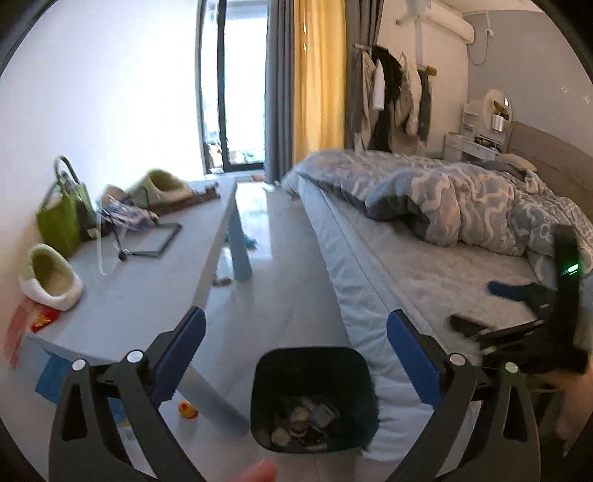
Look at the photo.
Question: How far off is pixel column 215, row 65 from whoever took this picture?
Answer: 1.61 metres

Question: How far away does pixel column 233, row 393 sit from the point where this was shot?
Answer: 0.57 metres

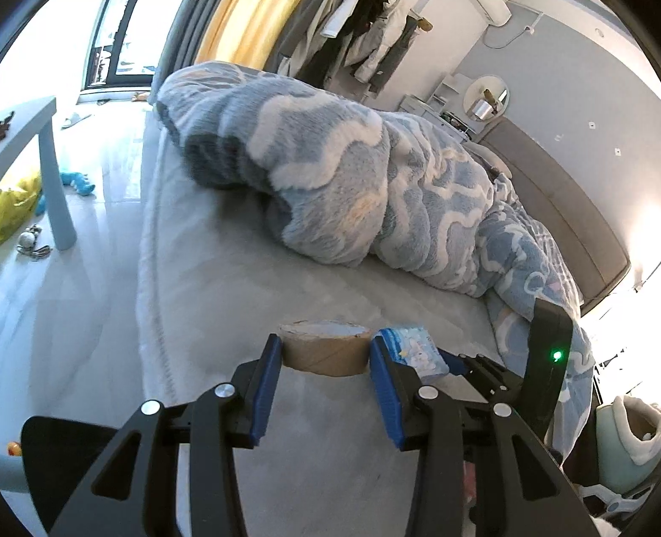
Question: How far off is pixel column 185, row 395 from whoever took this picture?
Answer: 0.14 metres

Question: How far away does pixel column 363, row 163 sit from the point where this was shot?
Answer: 0.19 metres

